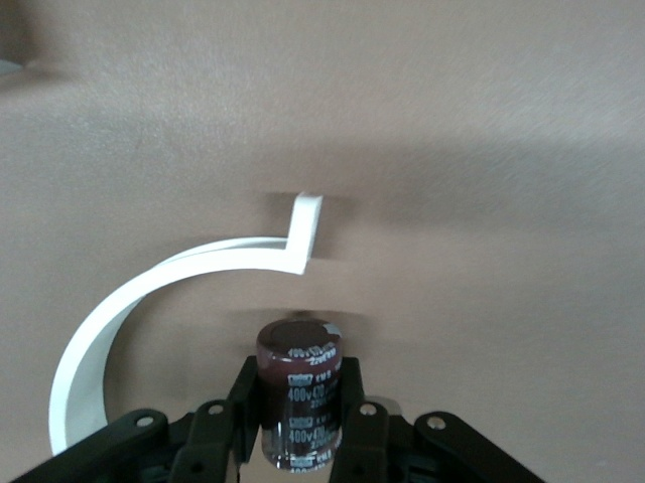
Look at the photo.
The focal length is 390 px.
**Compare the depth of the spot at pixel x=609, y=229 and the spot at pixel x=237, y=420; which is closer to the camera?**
The closer one is the spot at pixel x=237, y=420.

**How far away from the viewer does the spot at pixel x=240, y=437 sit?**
The spot at pixel x=240, y=437 sits about 0.122 meters away.

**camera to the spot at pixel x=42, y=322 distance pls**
Roughly 0.164 meters.

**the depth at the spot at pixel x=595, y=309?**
The depth is 0.156 meters.

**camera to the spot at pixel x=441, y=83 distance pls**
The depth is 0.137 meters.

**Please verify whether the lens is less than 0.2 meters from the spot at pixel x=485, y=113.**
yes

